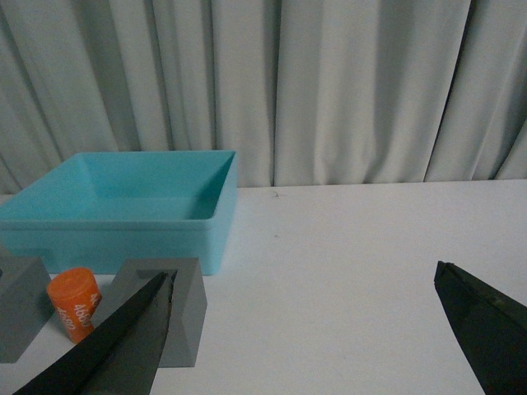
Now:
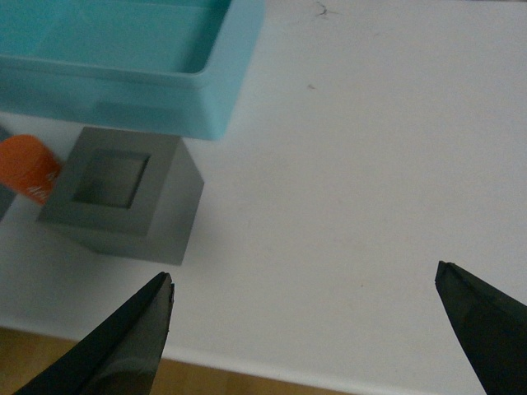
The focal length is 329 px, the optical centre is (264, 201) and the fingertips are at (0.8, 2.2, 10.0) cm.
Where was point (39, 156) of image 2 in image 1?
[90, 281]
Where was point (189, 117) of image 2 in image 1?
[197, 255]
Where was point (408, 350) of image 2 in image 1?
out of view
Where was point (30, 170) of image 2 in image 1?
[82, 290]
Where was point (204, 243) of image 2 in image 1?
[212, 346]
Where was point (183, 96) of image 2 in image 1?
[195, 237]
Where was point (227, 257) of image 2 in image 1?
[232, 354]
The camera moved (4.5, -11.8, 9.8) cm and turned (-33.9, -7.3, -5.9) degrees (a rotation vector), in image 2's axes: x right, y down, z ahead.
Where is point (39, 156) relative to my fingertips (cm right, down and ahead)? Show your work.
Match in image 1: (90, 281)
Lens distortion: small
Without the rotation = (90, 281) rotated by (33.9, 7.3, 5.9) degrees = (137, 64)
Shift in x = 137 − 39 = 98 px
Pixels from centre = 137 − 264 = -127 px
Depth = (focal length × move right − pixels from centre × move ahead) / shift = (329 × 4.5 − (-127) × 9.8) / 98 = (1480.5 − (-1244.6)) / 98 = 2725.1 / 98 = 27.8 cm
Right of the camera ≈ -19.2 cm
Down from the camera ≈ -3.8 cm
From the fingertips = (right, down, depth) − fingertips = (-19.2, -3.8, 27.8) − (0.8, 2.2, 10.0) = (-20.0, -6.0, 17.8) cm
Would closing now pinch that exact spot? no
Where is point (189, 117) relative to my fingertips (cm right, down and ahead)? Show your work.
Match in image 1: (197, 255)
Lens distortion: small
Without the rotation = (197, 255) rotated by (33.9, 7.3, 5.9) degrees = (242, 46)
Shift in y = 46 − 117 = -71 px
Pixels from centre = 46 − 201 = -155 px
Depth = (focal length × move down − pixels from centre × move ahead) / shift = (329 × (-11.8) − (-155) × 9.8) / (-71) = (-3882.2 − (-1519)) / (-71) = -2363.2 / (-71) = 33.3 cm
Right of the camera = (x − centre x) × depth / focal length = (189 − 264) × 33.3 / 329 = -7.6 cm
Down from the camera = (y − centre y) × depth / focal length = (117 − 201) × 33.3 / 329 = -8.5 cm
From the fingertips = (right, down, depth) − fingertips = (-7.6, -8.5, 33.3) − (0.8, 2.2, 10.0) = (-8.4, -10.7, 23.3) cm
Would closing now pinch that exact spot? no
